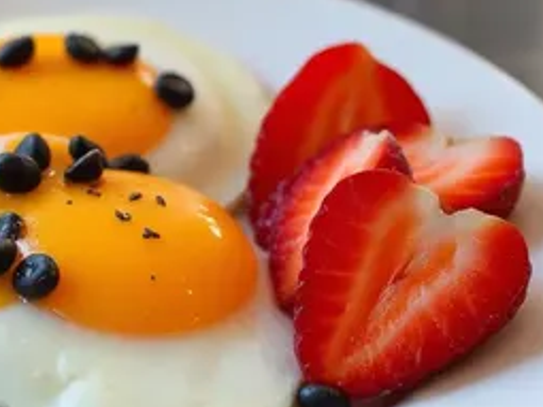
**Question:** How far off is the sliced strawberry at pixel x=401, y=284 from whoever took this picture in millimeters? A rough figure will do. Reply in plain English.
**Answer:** It's about 381 millimeters away.

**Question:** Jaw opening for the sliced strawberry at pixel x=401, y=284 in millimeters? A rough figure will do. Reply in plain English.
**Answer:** Around 35 millimeters, I'd say.

